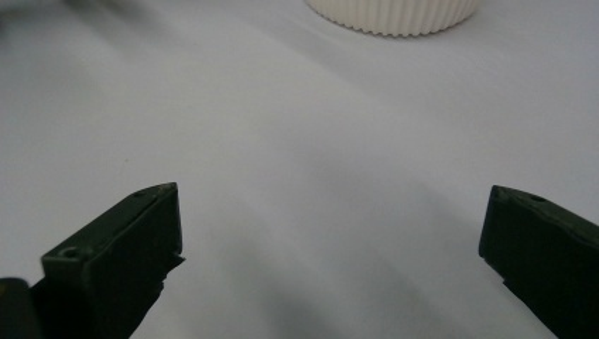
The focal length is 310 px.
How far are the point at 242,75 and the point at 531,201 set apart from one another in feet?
0.59

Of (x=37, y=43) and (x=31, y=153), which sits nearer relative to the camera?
(x=31, y=153)

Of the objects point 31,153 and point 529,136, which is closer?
point 529,136

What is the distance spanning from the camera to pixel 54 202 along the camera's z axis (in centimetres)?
16.2

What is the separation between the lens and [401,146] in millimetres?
161

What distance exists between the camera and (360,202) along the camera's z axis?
14.4cm

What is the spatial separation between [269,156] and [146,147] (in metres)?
0.07

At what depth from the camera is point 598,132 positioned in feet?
0.51

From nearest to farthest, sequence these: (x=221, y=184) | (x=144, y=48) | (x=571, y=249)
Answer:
(x=571, y=249), (x=221, y=184), (x=144, y=48)

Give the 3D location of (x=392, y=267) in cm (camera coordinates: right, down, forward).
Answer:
(3.8, 4.0, 12.5)

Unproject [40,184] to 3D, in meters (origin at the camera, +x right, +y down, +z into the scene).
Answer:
(-0.144, 0.008, 0.170)

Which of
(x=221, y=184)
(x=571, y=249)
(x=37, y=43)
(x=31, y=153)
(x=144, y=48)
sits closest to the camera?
(x=571, y=249)

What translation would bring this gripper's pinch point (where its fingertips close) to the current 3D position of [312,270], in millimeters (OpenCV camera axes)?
(-3, 36, 15)

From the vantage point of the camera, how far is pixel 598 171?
14.3 cm

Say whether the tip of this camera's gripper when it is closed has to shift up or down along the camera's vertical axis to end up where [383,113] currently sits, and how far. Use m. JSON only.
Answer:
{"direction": "up", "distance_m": 0.038}

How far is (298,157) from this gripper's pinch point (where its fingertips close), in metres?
0.05

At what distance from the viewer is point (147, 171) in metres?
0.17

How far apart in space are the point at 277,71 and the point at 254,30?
0.189 ft

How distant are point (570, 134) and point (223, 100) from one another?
0.19 meters

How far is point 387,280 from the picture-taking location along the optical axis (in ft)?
0.40

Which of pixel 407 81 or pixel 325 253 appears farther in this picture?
pixel 407 81

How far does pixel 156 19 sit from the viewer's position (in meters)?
0.27

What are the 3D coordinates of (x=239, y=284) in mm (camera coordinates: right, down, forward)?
(-25, 48, 127)

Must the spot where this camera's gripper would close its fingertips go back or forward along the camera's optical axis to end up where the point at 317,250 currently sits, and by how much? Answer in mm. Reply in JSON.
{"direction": "forward", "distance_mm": 20}

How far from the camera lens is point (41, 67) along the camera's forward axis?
241 mm

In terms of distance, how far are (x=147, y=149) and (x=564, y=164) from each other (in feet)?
0.72

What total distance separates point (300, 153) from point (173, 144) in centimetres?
7.5
